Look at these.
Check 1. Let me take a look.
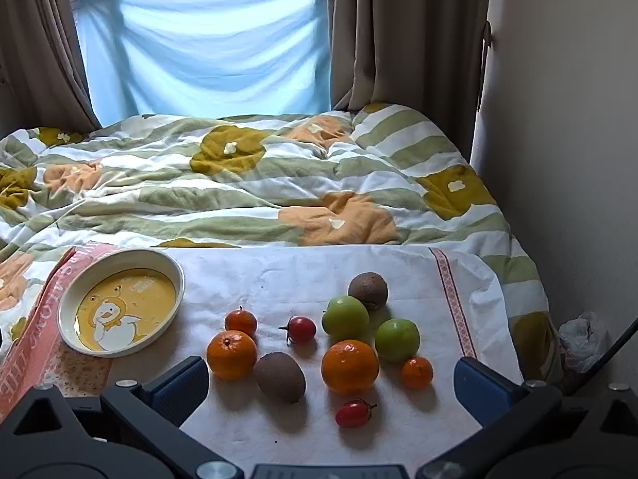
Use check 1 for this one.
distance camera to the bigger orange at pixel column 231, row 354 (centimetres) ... 41
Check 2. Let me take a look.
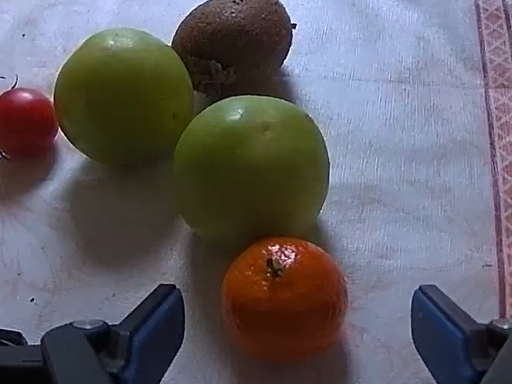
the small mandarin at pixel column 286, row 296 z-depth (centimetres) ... 16
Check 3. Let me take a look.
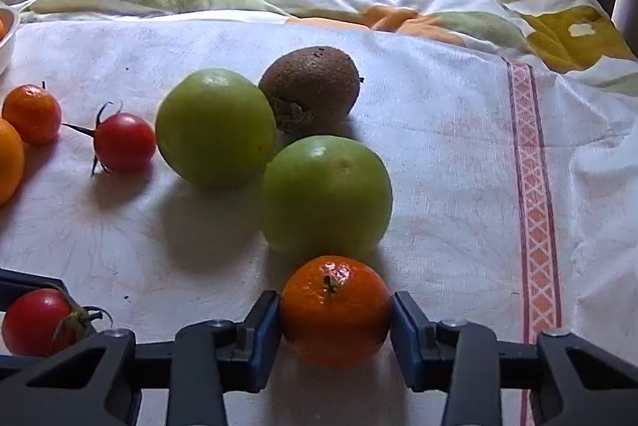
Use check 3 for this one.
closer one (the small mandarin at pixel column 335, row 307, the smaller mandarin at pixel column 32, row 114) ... small mandarin
